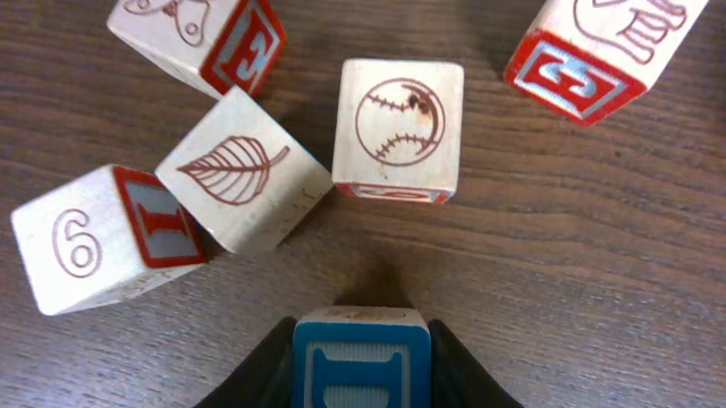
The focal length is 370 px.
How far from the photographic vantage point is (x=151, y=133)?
0.128 m

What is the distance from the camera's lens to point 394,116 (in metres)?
0.087

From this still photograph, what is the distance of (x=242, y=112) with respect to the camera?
0.294 ft

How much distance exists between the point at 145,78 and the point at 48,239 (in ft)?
0.215

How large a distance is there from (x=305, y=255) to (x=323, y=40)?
73mm

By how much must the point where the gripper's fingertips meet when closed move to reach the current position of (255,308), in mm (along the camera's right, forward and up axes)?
(-33, 21, 1)

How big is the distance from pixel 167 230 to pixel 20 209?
0.036m

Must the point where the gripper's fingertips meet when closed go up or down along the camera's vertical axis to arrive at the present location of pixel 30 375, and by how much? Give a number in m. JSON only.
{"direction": "down", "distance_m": 0.023}

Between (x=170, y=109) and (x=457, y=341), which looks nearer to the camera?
(x=457, y=341)

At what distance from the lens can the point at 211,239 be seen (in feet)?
0.394

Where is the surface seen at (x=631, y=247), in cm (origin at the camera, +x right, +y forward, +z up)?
(7.9, 10.6, -1.3)

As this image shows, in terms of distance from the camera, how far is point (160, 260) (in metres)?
0.097

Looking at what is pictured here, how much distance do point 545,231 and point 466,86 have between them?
5.1 centimetres

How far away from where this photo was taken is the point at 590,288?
10.6 cm

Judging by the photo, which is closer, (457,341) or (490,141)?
(457,341)

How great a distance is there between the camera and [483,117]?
0.116 m

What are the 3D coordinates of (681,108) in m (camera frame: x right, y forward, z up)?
(0.097, 0.110, 0.028)

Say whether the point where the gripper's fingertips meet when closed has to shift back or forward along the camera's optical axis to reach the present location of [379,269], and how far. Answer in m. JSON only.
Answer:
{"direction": "forward", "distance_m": 0.019}

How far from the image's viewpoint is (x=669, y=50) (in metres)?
0.083

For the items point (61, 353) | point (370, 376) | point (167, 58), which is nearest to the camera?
point (370, 376)

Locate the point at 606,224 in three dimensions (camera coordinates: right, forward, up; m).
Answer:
(0.073, 0.108, -0.007)

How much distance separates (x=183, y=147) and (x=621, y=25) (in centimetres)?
10.7

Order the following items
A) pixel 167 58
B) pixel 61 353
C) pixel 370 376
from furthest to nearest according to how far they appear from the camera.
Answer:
1. pixel 61 353
2. pixel 167 58
3. pixel 370 376

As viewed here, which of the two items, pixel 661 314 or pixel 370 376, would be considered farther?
pixel 661 314

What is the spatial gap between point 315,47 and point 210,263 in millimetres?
80

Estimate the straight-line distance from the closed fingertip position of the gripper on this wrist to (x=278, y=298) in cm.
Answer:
3.3

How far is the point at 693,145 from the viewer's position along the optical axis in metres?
0.108
